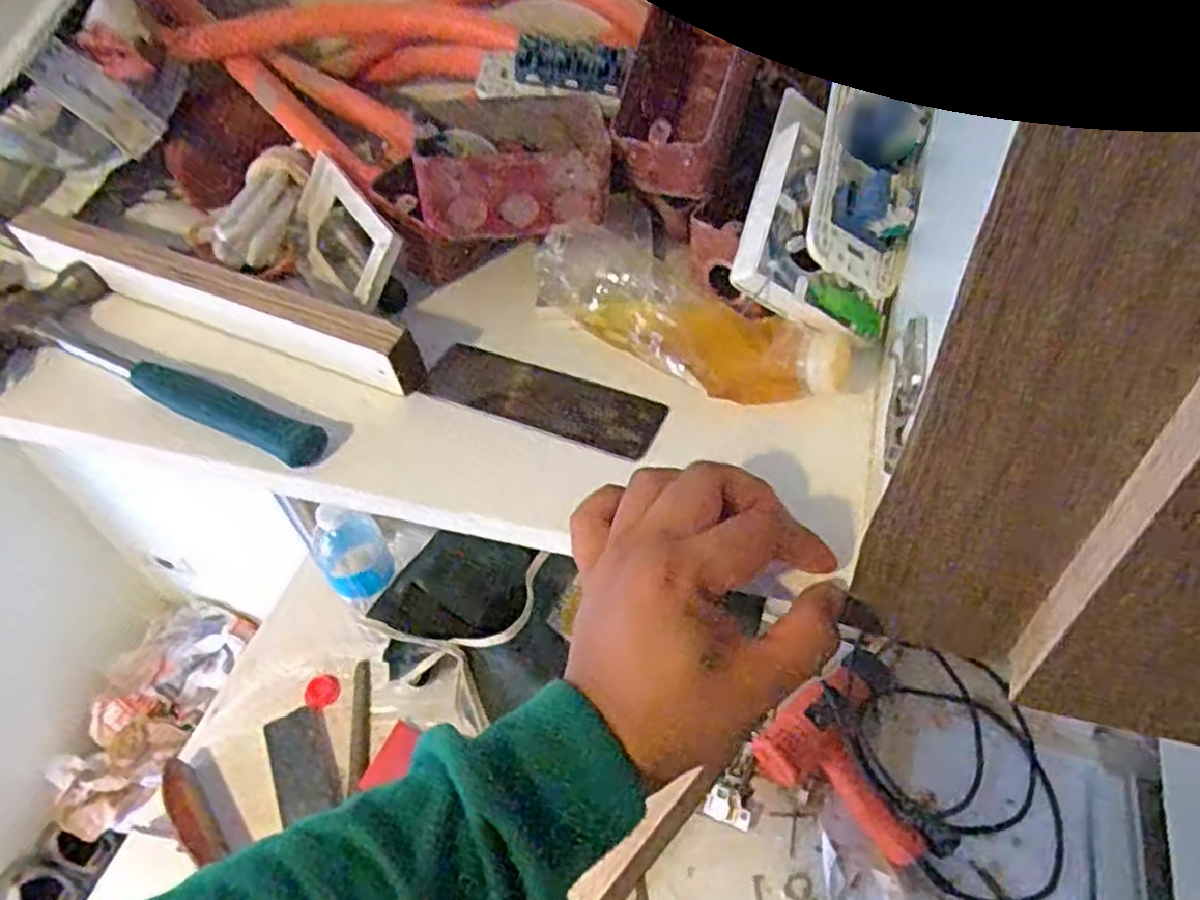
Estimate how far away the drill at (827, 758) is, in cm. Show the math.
Edges: (835, 666), (905, 866)
Real size ≈ 23.4 cm
Size in pixels = √((905 − 835)² + (866 − 666)²) = 212 px
Focal length ≈ 780 px
Depth = focal length × real size / size in pixels = 780 × 23.4 / 212 = 86.1 cm
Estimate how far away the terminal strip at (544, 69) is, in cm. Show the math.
Edges: (480, 65), (629, 71)
Real size ≈ 8.9 cm
Size in pixels = √((629 − 480)² + (71 − 65)²) = 149 px
Depth = focal length × real size / size in pixels = 780 × 8.9 / 149 = 46.6 cm
